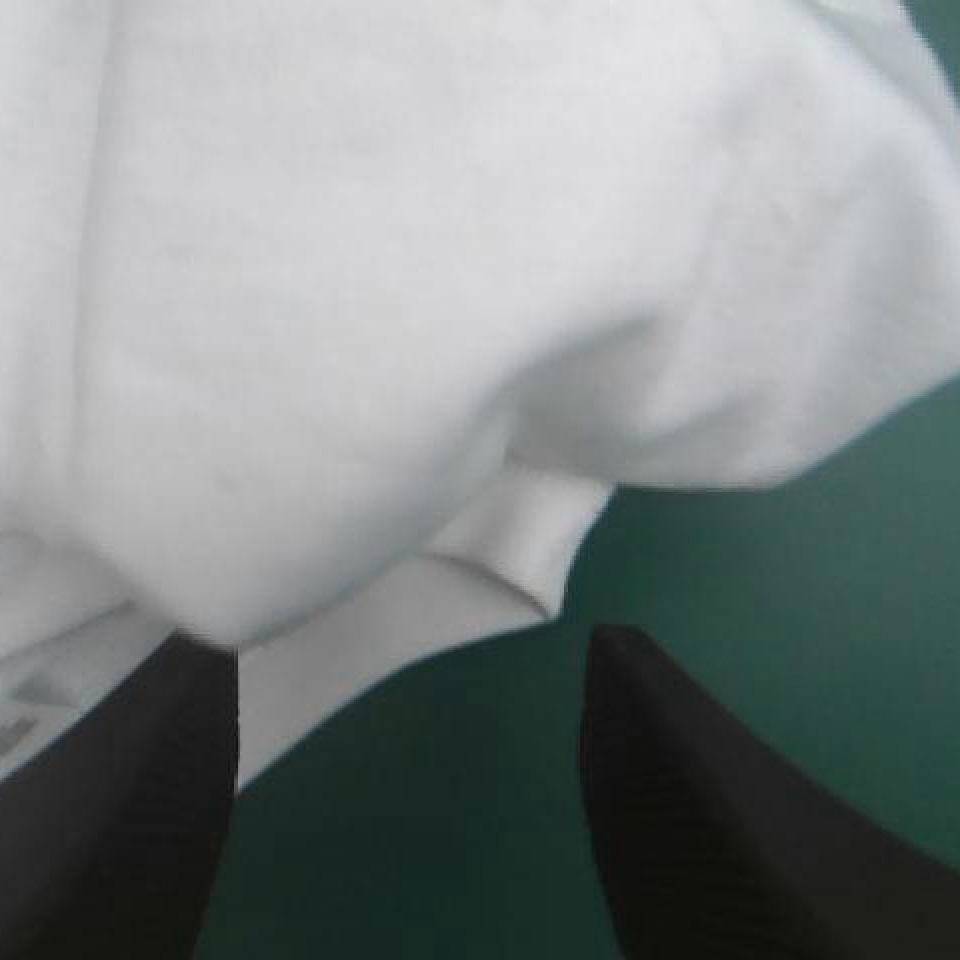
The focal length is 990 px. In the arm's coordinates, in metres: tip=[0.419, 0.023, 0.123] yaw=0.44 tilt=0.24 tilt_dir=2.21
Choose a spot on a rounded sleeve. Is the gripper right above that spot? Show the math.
Rounded sleeve: pixel (763, 281)
Where the gripper would land: (418, 606)
Offset right in the image: about 0.039 m
Offset up in the image: about 0.051 m
Image right, in the arm's axes = (cos(yaw), sin(yaw)) = (cos(0.44), sin(0.44)) = (0.905, 0.426)
Image up, in the arm's axes = (-sin(yaw), cos(yaw)) = (-0.426, 0.905)
Move = offset right * image right + offset up * image up = 0.039 * (0.905, 0.426) + 0.051 * (-0.426, 0.905) = (0.014, 0.063) m
New position = tip + move = (0.419, 0.023) + (0.014, 0.063) = (0.433, 0.086) m
Length of the move = sqrt(0.014^2 + 0.063^2) = 0.065 m
Lined up (within 0.02 m)? 0.065 >= 0.02, so no
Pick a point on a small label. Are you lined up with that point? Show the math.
Small label: pixel (3, 731)
Where the gripper would land: (418, 606)
Offset right in the image: about -0.064 m
Offset up in the image: about -0.020 m
Image right, in the arm's axes = (cos(yaw), sin(yaw)) = (cos(0.44), sin(0.44)) = (0.905, 0.426)
Image up, in the arm's axes = (-sin(yaw), cos(yaw)) = (-0.426, 0.905)
Move = offset right * image right + offset up * image up = -0.064 * (0.905, 0.426) + (-0.020) * (-0.426, 0.905) = (-0.049, -0.045) m
New position = tip + move = (0.419, 0.023) + (-0.049, -0.045) = (0.370, -0.022) m
Length of the move = sqrt((-0.049)^2 + (-0.045)^2) = 0.067 m
Lined up (within 0.02 m)? 0.067 >= 0.02, so no
